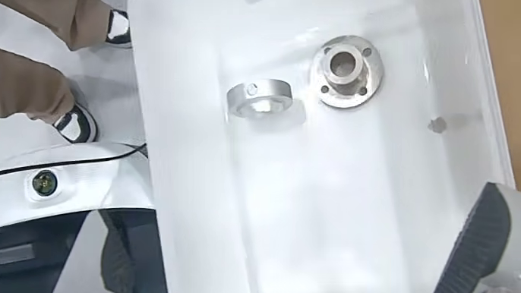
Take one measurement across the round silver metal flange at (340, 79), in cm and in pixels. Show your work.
True size ≈ 5.9 cm
Opposite edges: (324, 102), (369, 42)
Size in the image = √((369 − 324)² + (102 − 42)²) = 75 px
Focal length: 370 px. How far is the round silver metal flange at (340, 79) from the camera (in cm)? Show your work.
Depth = focal length × true size ÷ size in the image = 370 × 5.9 ÷ 75 = 29.1 cm
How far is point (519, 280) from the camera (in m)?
0.079
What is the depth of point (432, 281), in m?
0.273
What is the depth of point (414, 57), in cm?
28.5
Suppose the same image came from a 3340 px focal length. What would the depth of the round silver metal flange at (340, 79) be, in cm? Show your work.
Depth = focal length × true size ÷ size in the image = 3340 × 5.9 ÷ 75 = 262.7 cm
